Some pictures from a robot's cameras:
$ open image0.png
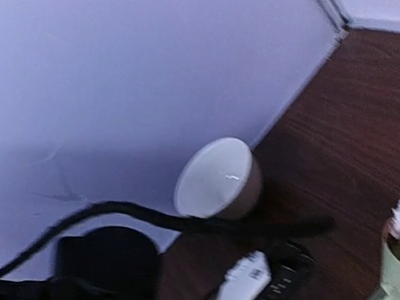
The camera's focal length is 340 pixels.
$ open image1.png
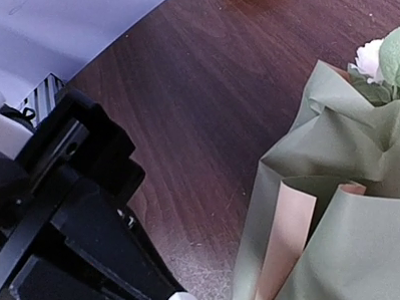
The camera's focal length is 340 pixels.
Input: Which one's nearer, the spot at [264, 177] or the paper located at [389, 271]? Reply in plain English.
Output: It's the paper located at [389, 271].
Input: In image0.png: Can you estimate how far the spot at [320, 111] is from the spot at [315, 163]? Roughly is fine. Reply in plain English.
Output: 0.09 meters or so.
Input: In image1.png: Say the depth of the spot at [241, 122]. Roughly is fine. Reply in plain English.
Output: Looks like 0.34 meters.
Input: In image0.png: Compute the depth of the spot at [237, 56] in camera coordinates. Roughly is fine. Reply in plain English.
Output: That's 0.51 meters.
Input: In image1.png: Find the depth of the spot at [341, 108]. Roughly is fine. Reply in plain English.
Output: Depth: 0.17 meters.
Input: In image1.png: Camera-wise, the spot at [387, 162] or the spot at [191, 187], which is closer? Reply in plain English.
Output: The spot at [387, 162] is in front.
